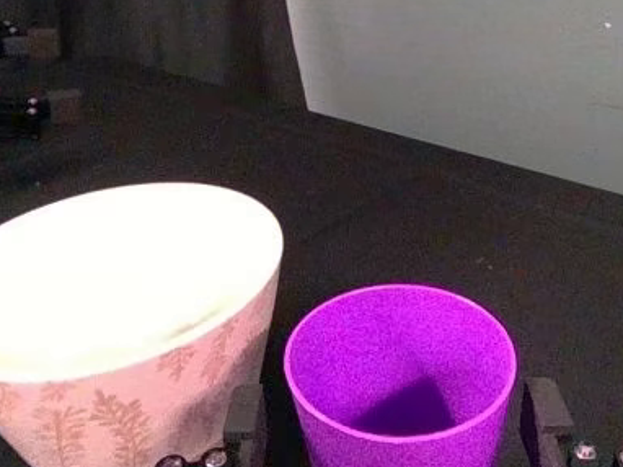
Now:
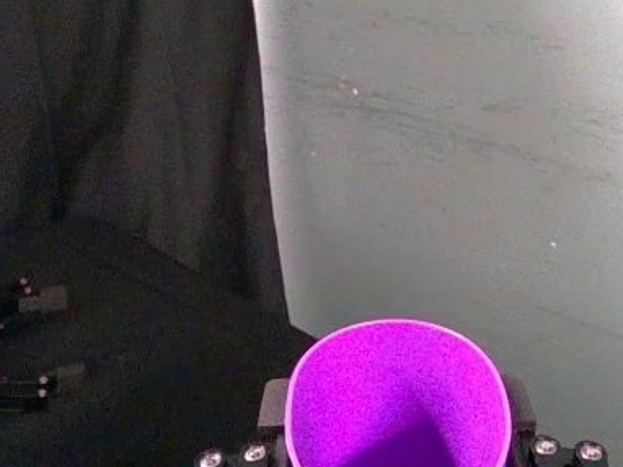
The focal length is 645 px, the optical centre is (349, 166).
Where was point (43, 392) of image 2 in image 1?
[33, 110]
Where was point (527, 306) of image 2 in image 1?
[579, 104]
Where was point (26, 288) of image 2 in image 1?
[11, 28]
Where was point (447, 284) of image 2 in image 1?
[488, 98]
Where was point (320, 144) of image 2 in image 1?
out of view
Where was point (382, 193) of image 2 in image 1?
[410, 6]
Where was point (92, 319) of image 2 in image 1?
[100, 123]
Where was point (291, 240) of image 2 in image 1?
[315, 83]
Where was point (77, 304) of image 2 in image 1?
[84, 114]
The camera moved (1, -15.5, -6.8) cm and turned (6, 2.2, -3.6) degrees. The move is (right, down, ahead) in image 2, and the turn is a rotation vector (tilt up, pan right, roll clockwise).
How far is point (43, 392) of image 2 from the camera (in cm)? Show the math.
Match in image 1: (33, 110)
Lens distortion: small
With the camera's turn undone = (33, 110) rotated by (-6, -2.2, 3.6) degrees = (6, 156)
Disparity in y = 156 - 392 = -236 px
Pixels from centre = 156 - 166 = -10 px
Depth = (focal length * move down - pixels from centre * move ahead) / disparity = (645 * (-15.5) - (-10) * (-6.8)) / (-236) = (-9997.5 - 68) / (-236) = -10065.5 / (-236) = 42.7 cm
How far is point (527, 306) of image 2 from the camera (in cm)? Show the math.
Match in image 1: (579, 104)
Lens distortion: small
With the camera's turn undone = (579, 104) rotated by (-6, -2.2, 3.6) degrees = (552, 186)
Disparity in y = 186 - 306 = -120 px
Pixels from centre = 186 - 166 = 20 px
Depth = (focal length * move down - pixels from centre * move ahead) / disparity = (645 * (-15.5) - 20 * (-6.8)) / (-120) = (-9997.5 - (-136)) / (-120) = -9861.5 / (-120) = 82.2 cm
